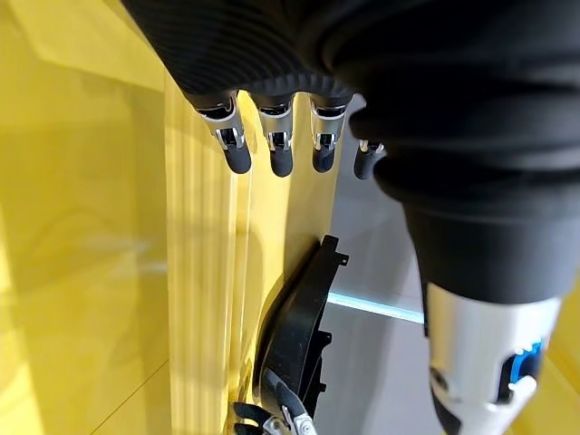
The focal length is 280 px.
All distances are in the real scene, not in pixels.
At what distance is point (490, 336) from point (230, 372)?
0.194 m

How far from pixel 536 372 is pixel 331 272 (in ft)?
1.011

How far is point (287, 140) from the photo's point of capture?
0.541 ft

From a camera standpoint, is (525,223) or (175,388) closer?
(525,223)

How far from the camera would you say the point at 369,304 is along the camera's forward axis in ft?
3.330

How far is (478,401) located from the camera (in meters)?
0.064

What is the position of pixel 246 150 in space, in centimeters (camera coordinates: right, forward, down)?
(-2.8, 15.6, -4.6)

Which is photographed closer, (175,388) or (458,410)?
(458,410)

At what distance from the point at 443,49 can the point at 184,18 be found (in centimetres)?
6.0

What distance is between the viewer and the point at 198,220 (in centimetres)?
17.8

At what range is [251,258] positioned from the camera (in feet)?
0.738

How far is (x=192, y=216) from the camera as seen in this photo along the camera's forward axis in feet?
0.584

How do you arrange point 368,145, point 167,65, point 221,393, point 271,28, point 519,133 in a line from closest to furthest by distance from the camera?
point 519,133
point 271,28
point 167,65
point 368,145
point 221,393

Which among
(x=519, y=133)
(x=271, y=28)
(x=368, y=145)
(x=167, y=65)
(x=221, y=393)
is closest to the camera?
(x=519, y=133)

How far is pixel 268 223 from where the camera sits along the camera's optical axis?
253 millimetres

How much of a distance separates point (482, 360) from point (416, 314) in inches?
40.22

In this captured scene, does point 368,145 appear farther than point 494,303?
Yes

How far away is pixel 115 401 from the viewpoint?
45.3cm

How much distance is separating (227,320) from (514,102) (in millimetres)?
186

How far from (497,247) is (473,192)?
11 millimetres

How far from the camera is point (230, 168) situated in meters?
0.165

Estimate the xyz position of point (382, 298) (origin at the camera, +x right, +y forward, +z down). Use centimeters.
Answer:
(30.3, 99.4, 22.8)

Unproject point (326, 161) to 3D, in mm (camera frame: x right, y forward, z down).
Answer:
(20, 187, -48)
